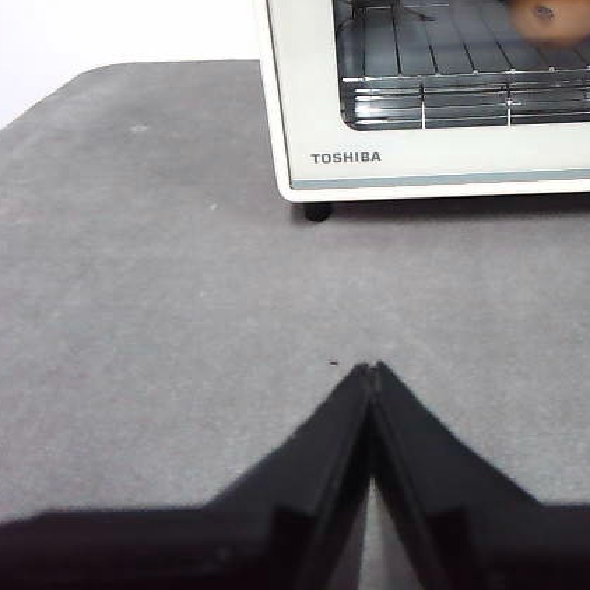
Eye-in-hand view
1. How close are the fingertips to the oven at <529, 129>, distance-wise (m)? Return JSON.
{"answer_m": 0.282}
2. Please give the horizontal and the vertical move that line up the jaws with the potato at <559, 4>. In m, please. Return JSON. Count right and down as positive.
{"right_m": 0.098, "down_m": -0.077}
